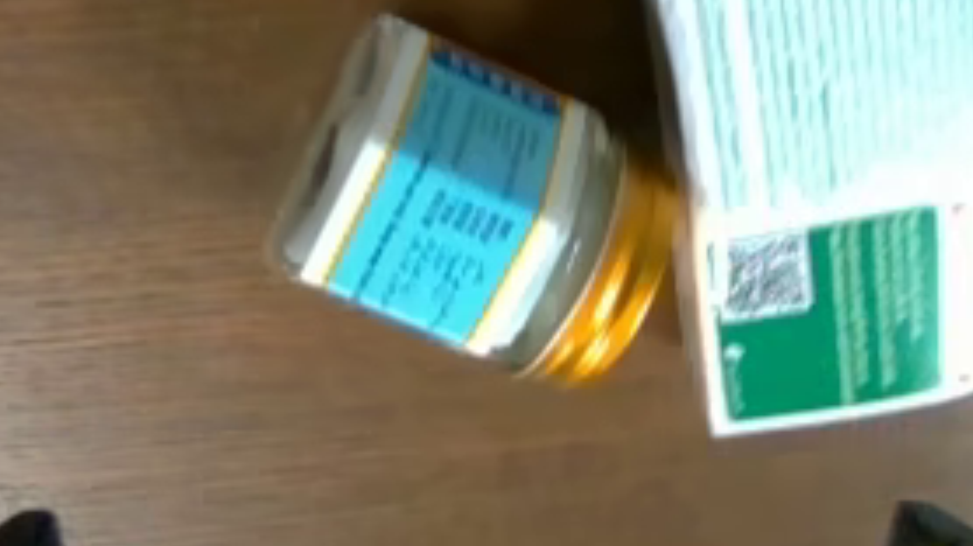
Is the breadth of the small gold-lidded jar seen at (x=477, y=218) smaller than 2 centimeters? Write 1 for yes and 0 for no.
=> 0
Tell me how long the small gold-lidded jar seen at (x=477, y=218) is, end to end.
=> 5.6 centimeters
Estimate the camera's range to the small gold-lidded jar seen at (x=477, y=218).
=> 15.3 centimeters
